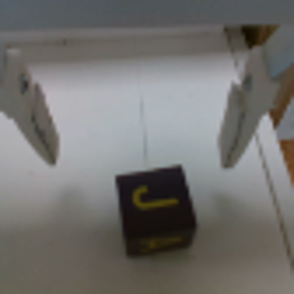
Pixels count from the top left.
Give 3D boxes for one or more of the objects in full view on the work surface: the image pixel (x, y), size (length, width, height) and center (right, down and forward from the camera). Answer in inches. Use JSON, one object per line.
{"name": "dark letter cube", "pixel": [155, 208], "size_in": [1.4, 1.3, 1.4], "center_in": [0.2, 1.4, 7.7]}

